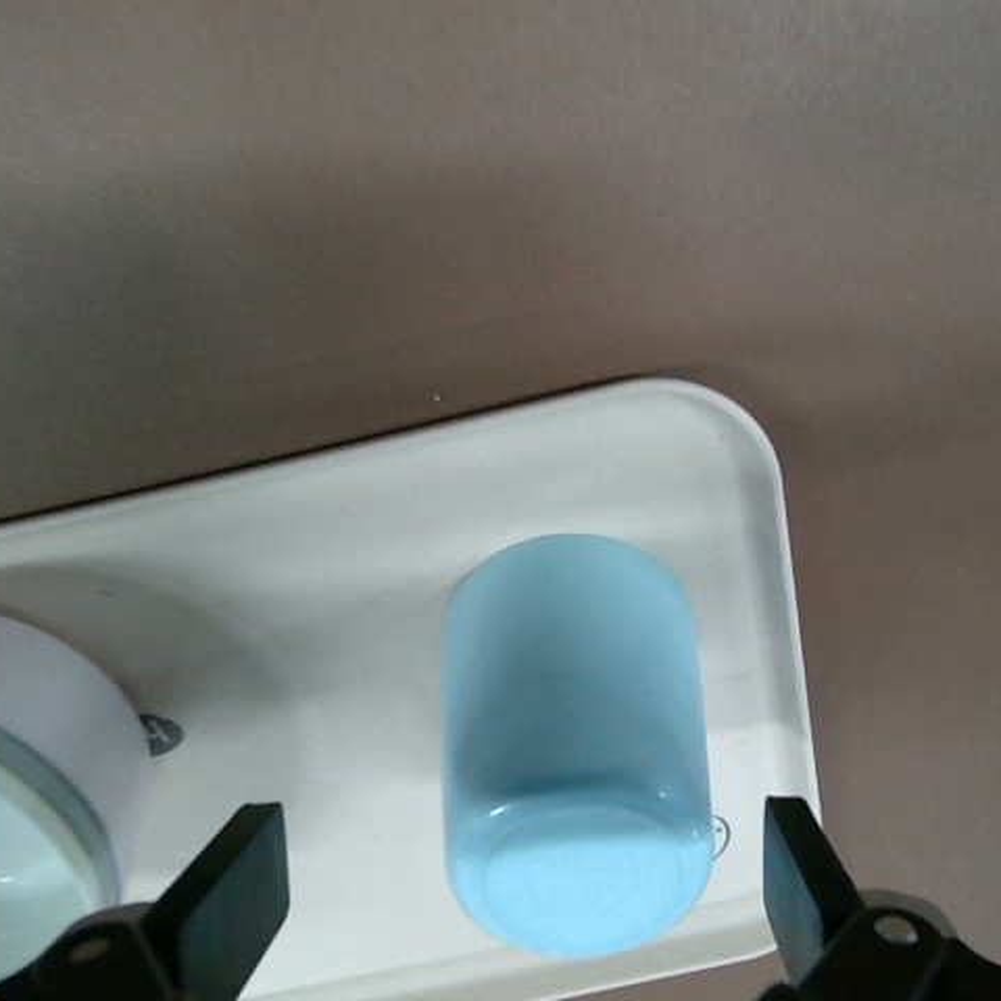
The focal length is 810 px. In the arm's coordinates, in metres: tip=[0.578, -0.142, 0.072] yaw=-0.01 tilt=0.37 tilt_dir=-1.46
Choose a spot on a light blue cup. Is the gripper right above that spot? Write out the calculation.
Light blue cup: pixel (576, 739)
Going straight down, the gripper lands at: (529, 815)
Gap right in the image ~ 0.011 m
Gap up in the image ~ 0.014 m
Image right, in the arm's axes = (cos(yaw), sin(yaw)) = (cos(-0.01), sin(-0.01)) = (1.000, -0.010)
Image up, in the arm's axes = (-sin(yaw), cos(yaw)) = (0.010, 1.000)
Move = gap right * image right + gap up * image up = 0.011 * (1.000, -0.010) + 0.014 * (0.010, 1.000) = (0.011, 0.014) m
Goal = tip + move = (0.578, -0.142) + (0.011, 0.014) = (0.589, -0.128) m
Length of the move = sqrt(0.011**2 + 0.014**2) = 0.018 m
Lined up (within 0.02 m)? 0.018 < 0.02, so yes
